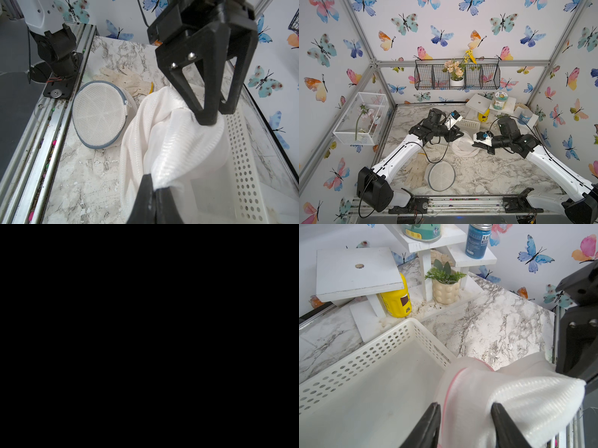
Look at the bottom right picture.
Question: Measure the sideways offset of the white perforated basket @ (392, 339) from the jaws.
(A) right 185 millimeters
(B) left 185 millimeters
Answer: B

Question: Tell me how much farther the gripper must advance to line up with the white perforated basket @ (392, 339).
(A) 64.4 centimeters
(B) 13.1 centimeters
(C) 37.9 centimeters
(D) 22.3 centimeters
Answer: D

